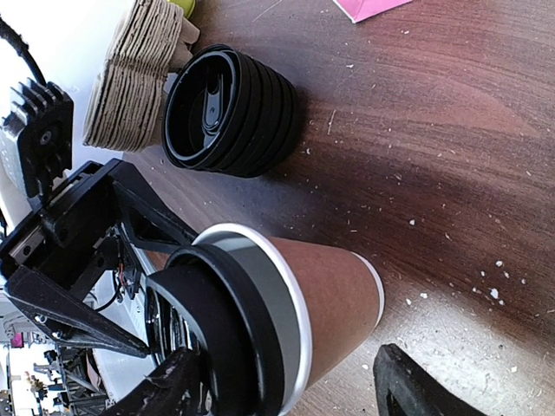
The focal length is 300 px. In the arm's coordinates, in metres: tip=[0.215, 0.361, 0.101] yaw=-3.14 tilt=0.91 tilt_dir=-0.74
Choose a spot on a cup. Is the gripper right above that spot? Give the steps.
Cup: at (323, 295)
Spot straight below the gripper: (286, 364)
Error right in the picture ~ 0.003 m
Error up in the picture ~ 0.023 m
Picture right, in the arm's axes = (cos(yaw), sin(yaw)) = (cos(-3.14), sin(-3.14)) = (-1.000, -0.002)
Picture up, in the arm's axes = (-sin(yaw), cos(yaw)) = (0.002, -1.000)
Move = error right * picture right + error up * picture up = 0.003 * (-1.000, -0.002) + 0.023 * (0.002, -1.000) = (-0.003, -0.023) m
Target = tip + move = (0.215, 0.361) + (-0.003, -0.023) = (0.212, 0.338) m
Distance to move = sqrt((-0.003)**2 + (-0.023)**2) = 0.023 m
Lined up (within 0.02 m)? 0.023 >= 0.02, so no
